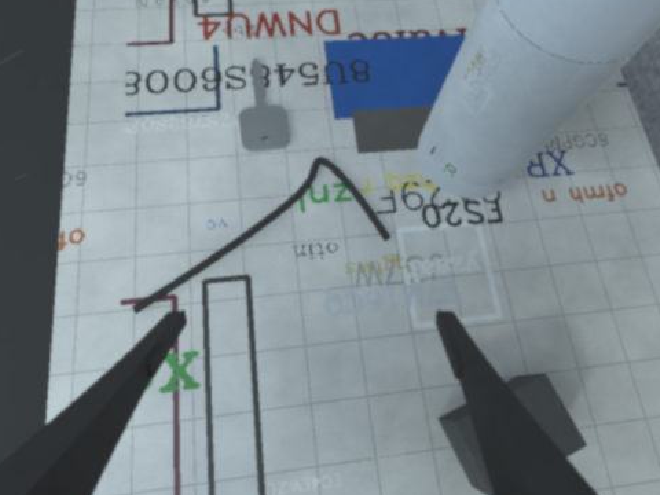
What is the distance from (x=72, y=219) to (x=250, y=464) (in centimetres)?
14.3

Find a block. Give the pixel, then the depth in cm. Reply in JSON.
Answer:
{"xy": [538, 404], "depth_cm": 17.5}

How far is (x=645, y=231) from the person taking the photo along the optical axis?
231 millimetres

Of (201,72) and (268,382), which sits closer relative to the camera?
(268,382)

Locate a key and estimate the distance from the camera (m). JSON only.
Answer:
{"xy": [263, 120], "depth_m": 0.234}

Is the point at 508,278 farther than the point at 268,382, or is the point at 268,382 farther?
the point at 508,278

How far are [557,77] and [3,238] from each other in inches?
9.68

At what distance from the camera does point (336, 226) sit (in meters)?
0.221

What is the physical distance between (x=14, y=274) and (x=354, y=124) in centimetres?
18.3

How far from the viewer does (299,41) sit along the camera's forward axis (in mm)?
256

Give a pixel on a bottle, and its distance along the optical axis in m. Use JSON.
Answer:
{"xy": [531, 74], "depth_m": 0.146}

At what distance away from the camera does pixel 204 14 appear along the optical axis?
25.8 cm

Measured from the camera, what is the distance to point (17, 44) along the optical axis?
24.5 centimetres

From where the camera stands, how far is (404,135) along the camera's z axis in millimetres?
240

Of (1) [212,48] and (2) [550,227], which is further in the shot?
(1) [212,48]

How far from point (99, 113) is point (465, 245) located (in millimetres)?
204

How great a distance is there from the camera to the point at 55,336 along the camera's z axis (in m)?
0.196

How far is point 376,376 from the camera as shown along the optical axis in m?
0.199

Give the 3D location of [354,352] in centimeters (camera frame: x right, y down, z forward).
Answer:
(1.1, 4.9, 20.2)

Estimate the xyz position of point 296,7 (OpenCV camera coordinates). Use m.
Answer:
(-0.020, -0.145, 0.264)
